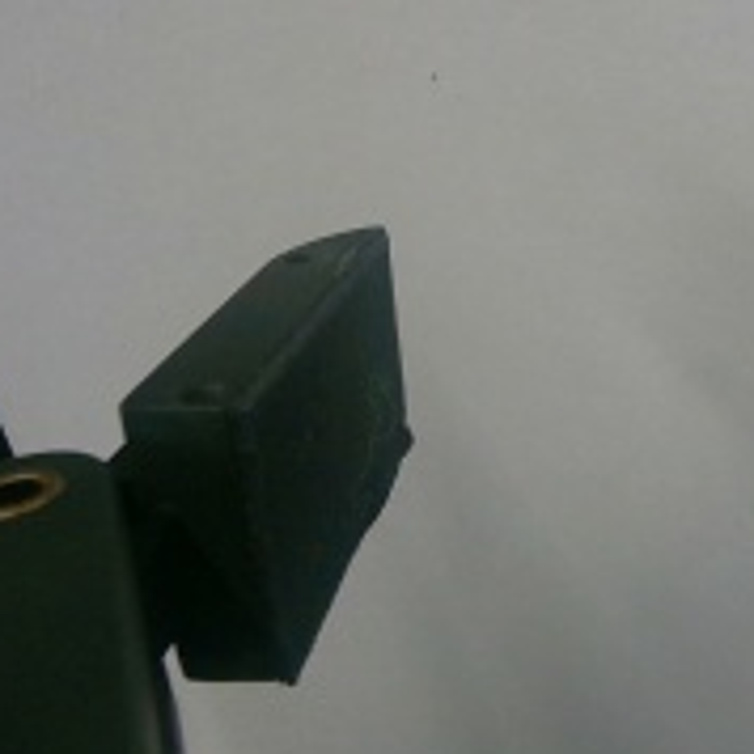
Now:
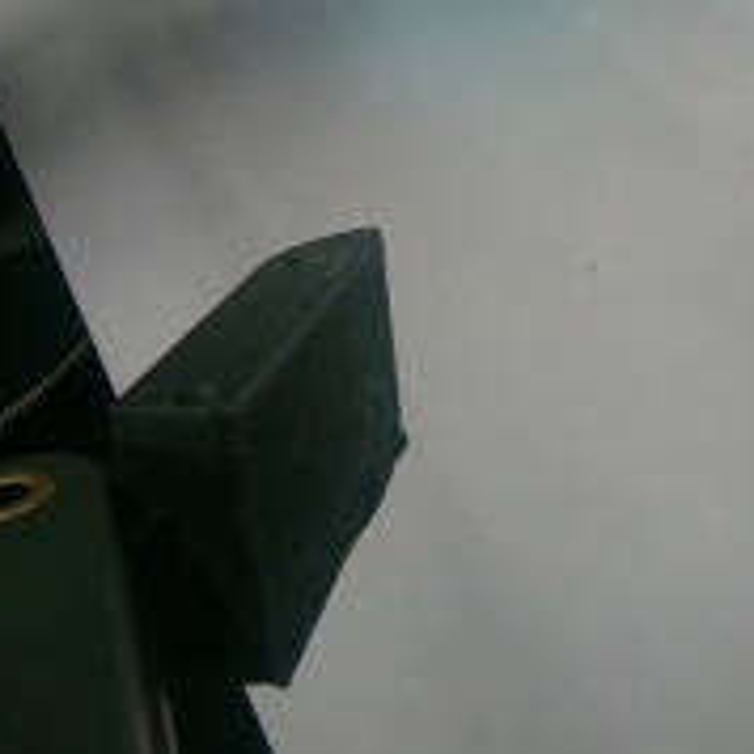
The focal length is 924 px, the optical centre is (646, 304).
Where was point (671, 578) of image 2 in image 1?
[490, 411]
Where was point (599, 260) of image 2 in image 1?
[437, 68]
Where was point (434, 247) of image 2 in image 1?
[261, 59]
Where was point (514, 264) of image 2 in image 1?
[346, 75]
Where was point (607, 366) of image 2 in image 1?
[438, 183]
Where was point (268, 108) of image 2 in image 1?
out of view
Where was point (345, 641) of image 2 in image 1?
hidden
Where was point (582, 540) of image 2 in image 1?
hidden
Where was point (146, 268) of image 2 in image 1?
out of view
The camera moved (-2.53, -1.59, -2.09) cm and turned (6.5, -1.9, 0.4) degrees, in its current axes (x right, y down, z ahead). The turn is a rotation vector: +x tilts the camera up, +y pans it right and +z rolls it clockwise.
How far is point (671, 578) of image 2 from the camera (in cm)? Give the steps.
In image 1: (490, 411)
Lens distortion: small
Corrected for the turn = (490, 411) rotated by (-6.5, 1.9, -0.4) degrees = (520, 519)
Disparity in x = 520 - 671 = -151 px
Pixels from centre = 520 - 646 = -126 px
Depth = (focal length * move right - pixels from centre * move ahead) / disparity = (924 * (-2.53) - (-126) * (-2.09)) / (-151) = (-2337.72 - 263.34) / (-151) = -2601.06 / (-151) = 17.2 cm
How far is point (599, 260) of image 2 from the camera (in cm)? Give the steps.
In image 1: (437, 68)
Lens distortion: small
Corrected for the turn = (437, 68) rotated by (-6.5, 1.9, -0.4) degrees = (472, 179)
Disparity in x = 472 - 599 = -127 px
Pixels from centre = 472 - 646 = -174 px
Depth = (focal length * move right - pixels from centre * move ahead) / disparity = (924 * (-2.53) - (-174) * (-2.09)) / (-127) = (-2337.72 - 363.66) / (-127) = -2701.38 / (-127) = 21.3 cm
